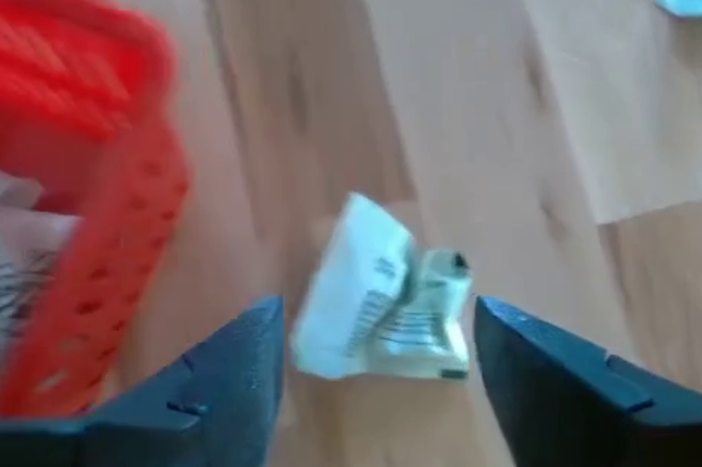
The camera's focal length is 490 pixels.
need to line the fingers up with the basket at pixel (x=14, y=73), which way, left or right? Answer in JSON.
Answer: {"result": "left"}
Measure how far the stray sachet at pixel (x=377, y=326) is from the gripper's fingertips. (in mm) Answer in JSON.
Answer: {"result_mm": 5}
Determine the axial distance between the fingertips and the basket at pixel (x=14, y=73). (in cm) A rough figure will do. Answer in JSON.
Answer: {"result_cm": 2}
